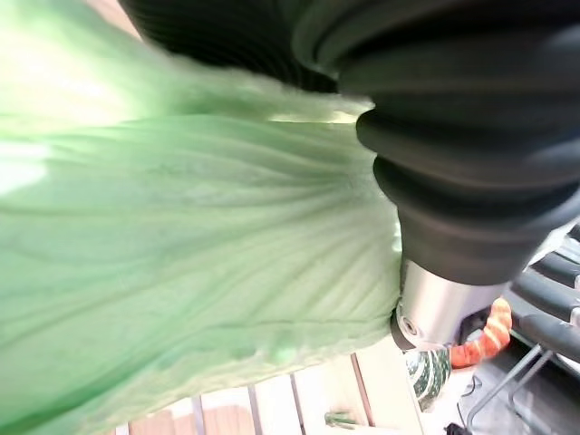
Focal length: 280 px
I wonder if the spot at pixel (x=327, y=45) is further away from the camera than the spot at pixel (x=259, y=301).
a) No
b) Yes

a

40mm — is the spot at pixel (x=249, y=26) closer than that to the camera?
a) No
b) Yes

a

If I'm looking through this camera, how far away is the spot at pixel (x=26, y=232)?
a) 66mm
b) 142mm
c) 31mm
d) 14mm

a

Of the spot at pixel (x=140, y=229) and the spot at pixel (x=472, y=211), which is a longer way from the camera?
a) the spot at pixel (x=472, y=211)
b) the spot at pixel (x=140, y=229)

b

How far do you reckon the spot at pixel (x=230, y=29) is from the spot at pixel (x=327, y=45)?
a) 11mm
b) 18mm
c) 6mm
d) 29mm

d

